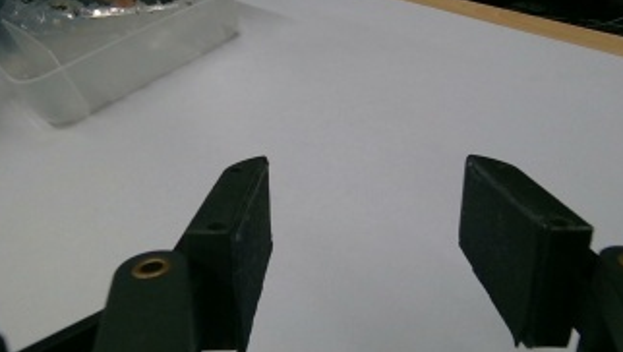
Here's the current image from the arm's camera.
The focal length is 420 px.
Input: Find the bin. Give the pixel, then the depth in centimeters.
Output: <105, 47>, 36.1 cm
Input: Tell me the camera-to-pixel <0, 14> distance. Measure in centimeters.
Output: 41.4
